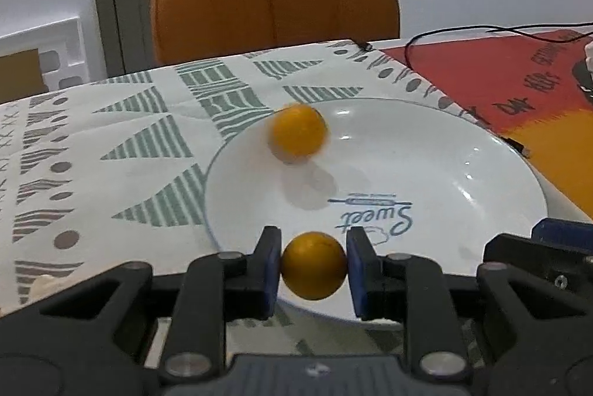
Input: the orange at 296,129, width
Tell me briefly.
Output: In reality, the orange at 296,129 is 41 mm wide.
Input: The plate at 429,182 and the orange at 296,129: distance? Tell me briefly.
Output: The distance separating the plate at 429,182 and the orange at 296,129 is roughly 102 mm.
